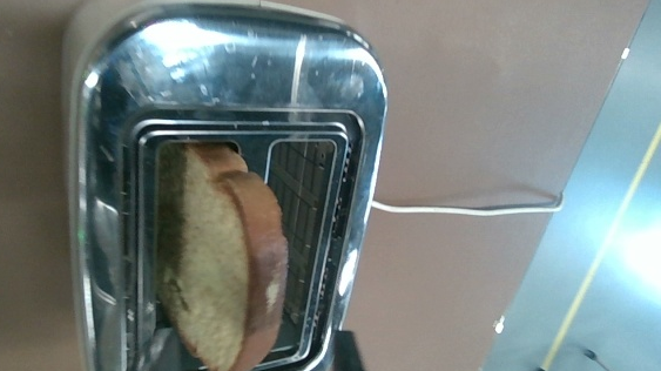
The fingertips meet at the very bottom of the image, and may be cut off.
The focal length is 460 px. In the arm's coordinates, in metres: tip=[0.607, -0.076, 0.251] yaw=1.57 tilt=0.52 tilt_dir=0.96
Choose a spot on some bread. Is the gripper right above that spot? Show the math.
Bread: at (221, 240)
Spot straight below the gripper: (230, 307)
Offset right in the image: about 0.002 m
Offset up in the image: about 0.025 m
Image right, in the arm's axes = (cos(yaw), sin(yaw)) = (cos(1.57), sin(1.57)) = (0.001, 1.000)
Image up, in the arm's axes = (-sin(yaw), cos(yaw)) = (-1.000, 0.001)
Move = offset right * image right + offset up * image up = 0.002 * (0.001, 1.000) + 0.025 * (-1.000, 0.001) = (-0.025, 0.002) m
Goal = tip + move = (0.607, -0.076) + (-0.025, 0.002) = (0.582, -0.074) m
Length of the move = sqrt((-0.025)^2 + 0.002^2) = 0.025 m
Lined up (within 0.02 m)? 0.025 >= 0.02, so no
